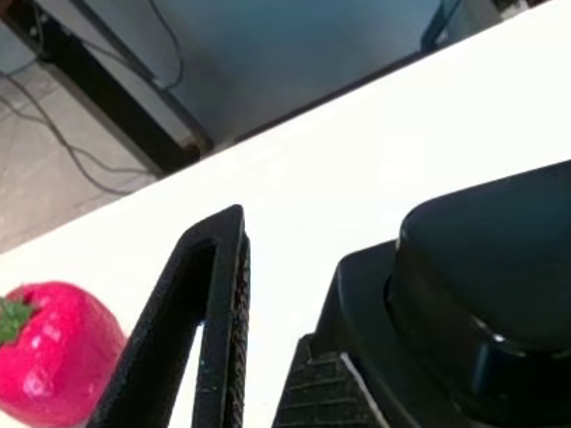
**Question:** Find the distance between the red strawberry toy @ (44,354) and the camera. Measure in millimeters. Roughly is fine. Return JSON.
**Answer:** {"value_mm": 448}

**Question:** What's the camera's distance to point (3,308)? Measure in millimeters. Roughly is fine. Return JSON.
**Answer:** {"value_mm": 475}

**Question:** Check whether the distance from the camera to point (37,266) exceeds 1000 mm. Return JSON.
**Answer:** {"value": false}

**Question:** From the viewpoint of this shot, is point (266,206) under 1000 mm away? Return JSON.
**Answer:** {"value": true}

**Question:** depth from camera for point (51,399)
Measure in millimeters. Roughly is fine. Return JSON.
**Answer:** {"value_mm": 451}

